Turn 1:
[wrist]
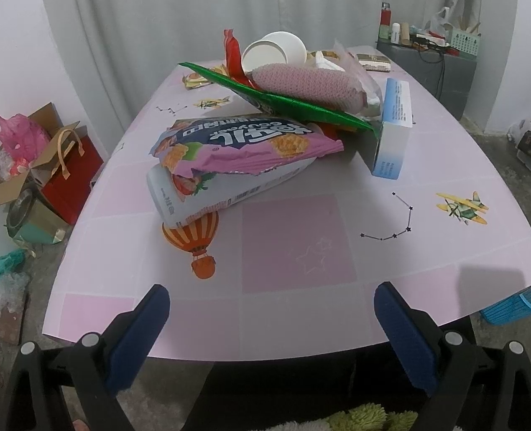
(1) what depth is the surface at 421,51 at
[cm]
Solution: 77
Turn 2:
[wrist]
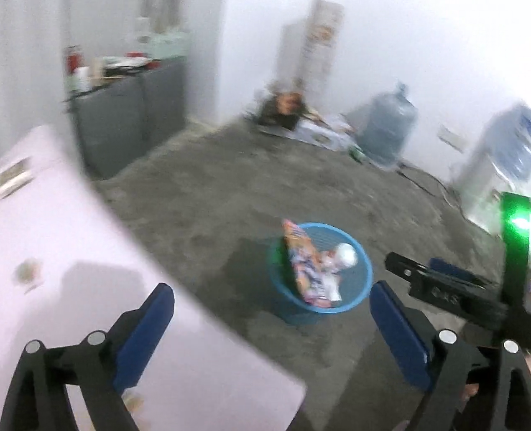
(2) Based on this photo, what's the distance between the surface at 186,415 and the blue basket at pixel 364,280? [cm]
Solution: 52
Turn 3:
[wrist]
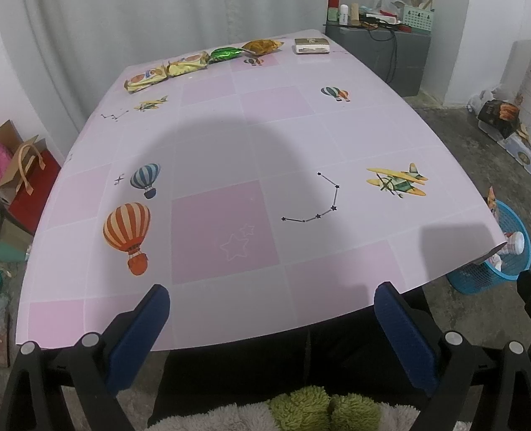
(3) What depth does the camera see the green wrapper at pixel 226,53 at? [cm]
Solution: 46
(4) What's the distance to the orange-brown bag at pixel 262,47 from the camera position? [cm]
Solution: 44
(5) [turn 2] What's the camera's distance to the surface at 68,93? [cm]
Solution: 69
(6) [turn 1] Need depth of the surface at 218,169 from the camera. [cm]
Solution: 15
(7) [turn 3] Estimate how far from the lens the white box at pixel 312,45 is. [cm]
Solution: 44
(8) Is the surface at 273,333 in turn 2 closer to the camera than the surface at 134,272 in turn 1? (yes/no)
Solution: no
